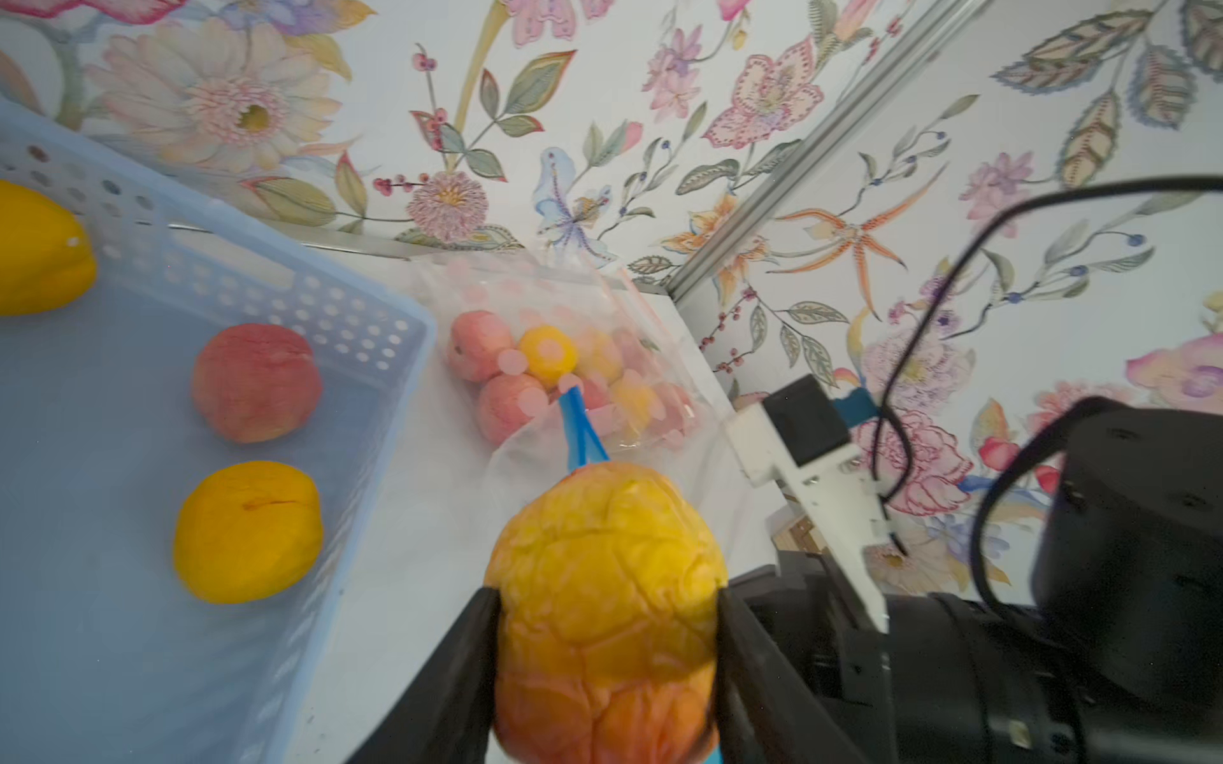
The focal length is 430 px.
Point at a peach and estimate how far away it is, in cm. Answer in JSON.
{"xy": [605, 614], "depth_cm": 7.7}
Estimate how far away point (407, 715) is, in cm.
6.1
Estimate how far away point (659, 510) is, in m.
0.09
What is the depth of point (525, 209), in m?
0.55
